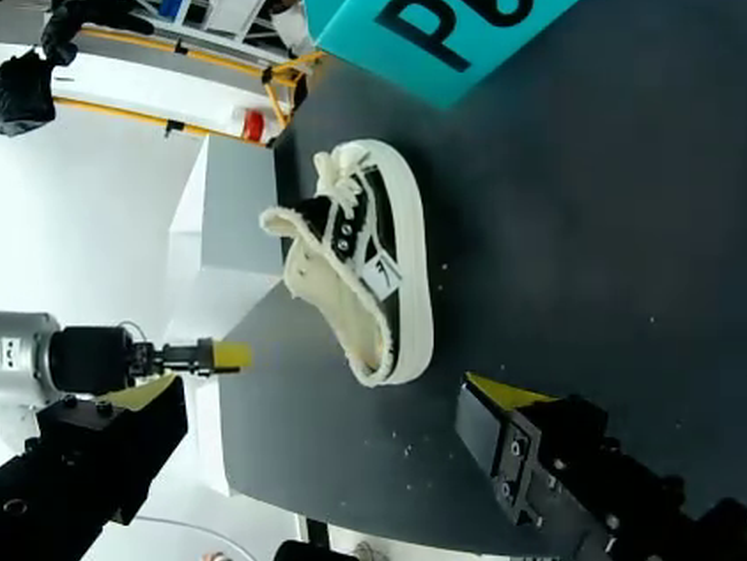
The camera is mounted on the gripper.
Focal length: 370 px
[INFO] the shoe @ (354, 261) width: 5.3 inches
